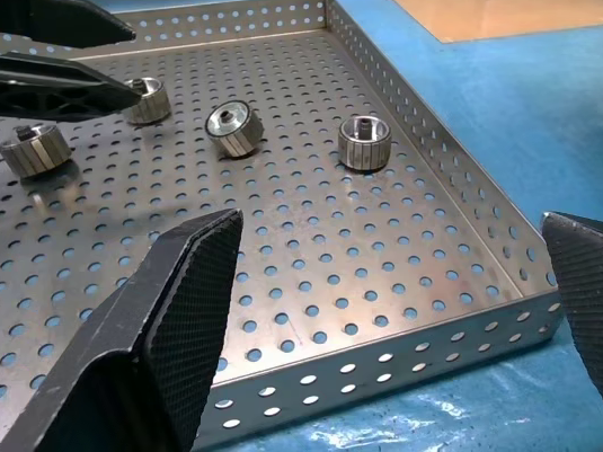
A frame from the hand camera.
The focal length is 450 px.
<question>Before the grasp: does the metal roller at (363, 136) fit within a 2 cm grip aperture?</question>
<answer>no</answer>
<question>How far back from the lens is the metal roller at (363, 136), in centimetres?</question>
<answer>The camera is 28.1 cm from the metal roller at (363, 136).</answer>
